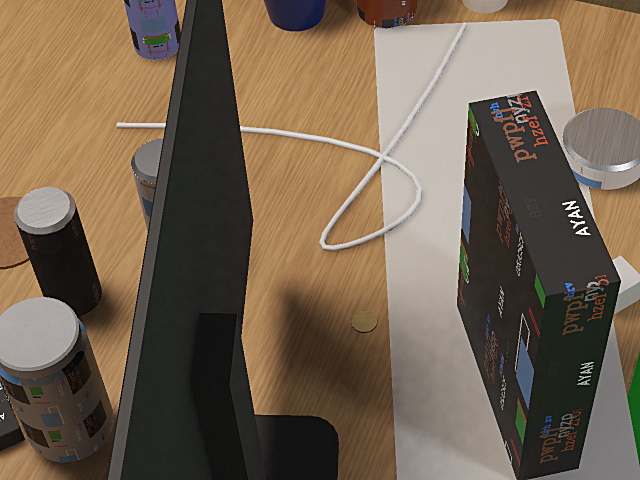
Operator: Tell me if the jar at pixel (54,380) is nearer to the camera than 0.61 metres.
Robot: no
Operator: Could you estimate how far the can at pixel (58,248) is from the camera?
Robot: 1.110 metres
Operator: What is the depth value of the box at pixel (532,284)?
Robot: 0.889 metres
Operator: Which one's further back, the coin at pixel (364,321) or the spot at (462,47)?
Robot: the spot at (462,47)
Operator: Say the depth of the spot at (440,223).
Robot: 1.242 metres
